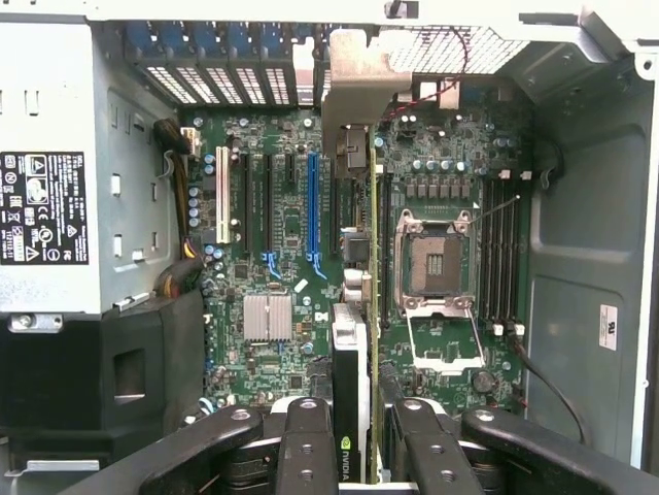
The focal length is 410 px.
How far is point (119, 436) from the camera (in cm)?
24.8
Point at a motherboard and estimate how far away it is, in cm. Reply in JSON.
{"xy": [268, 268], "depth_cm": 38.0}
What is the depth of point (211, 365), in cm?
38.2
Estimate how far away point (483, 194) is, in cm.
38.2
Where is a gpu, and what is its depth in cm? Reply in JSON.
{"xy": [351, 361], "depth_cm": 12.5}
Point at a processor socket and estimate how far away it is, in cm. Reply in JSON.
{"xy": [432, 264], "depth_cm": 38.3}
